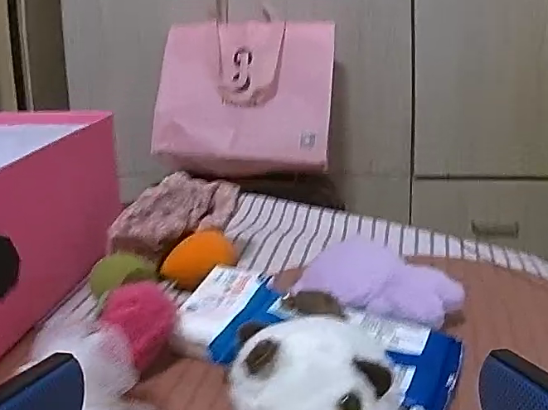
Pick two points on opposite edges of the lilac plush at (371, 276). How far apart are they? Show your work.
Real size ≈ 9.9 cm
Edges: (314, 260), (463, 303)
Size in pixels = √((463 - 314)² + (303 - 260)²) = 155 px
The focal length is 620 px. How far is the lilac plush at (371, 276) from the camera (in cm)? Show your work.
Distance = focal length · real size / size in pixels = 620 · 9.9 / 155 = 39.6 cm
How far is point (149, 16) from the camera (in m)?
1.143
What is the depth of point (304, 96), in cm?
103.1
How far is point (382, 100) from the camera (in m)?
1.143
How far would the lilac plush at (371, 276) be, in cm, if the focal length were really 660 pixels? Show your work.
Distance = focal length · real size / size in pixels = 660 · 9.9 / 155 = 42.2 cm
